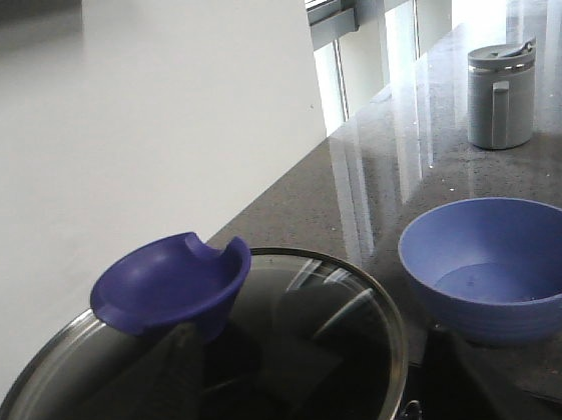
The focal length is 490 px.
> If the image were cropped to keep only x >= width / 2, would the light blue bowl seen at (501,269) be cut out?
no
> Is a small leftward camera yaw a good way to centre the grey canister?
no
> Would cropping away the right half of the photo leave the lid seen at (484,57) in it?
no
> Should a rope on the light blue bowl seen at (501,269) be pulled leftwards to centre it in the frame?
yes
